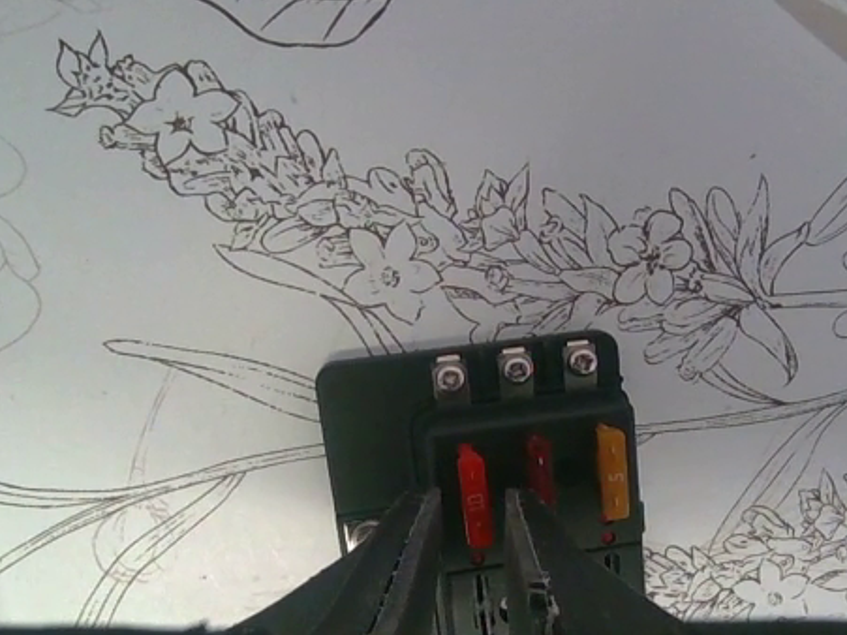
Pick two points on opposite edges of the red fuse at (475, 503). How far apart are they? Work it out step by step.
Real size ≈ 2.2 cm
Endpoints: (468, 445), (482, 549)
Apparent size = √((482 − 468)² + (549 − 445)²) = 105 px
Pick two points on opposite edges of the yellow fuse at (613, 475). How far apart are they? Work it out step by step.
Real size ≈ 2.1 cm
Endpoints: (610, 426), (616, 520)
Apparent size = √((616 − 610)² + (520 − 426)²) = 94 px
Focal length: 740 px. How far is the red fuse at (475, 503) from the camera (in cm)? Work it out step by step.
Distance from the camera = focal length × real size ÷ apparent size = 740 × 2.2 ÷ 105 = 15.5 cm
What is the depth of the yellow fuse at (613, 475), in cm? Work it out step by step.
Distance from the camera = focal length × real size ÷ apparent size = 740 × 2.1 ÷ 94 = 16.5 cm
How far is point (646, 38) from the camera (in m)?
0.17
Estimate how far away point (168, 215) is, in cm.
15.9
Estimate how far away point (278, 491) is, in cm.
17.3
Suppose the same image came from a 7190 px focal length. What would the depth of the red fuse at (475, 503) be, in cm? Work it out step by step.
Distance from the camera = focal length × real size ÷ apparent size = 7190 × 2.2 ÷ 105 = 150.6 cm
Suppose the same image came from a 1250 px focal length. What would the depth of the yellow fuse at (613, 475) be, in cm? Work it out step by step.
Distance from the camera = focal length × real size ÷ apparent size = 1250 × 2.1 ÷ 94 = 27.9 cm
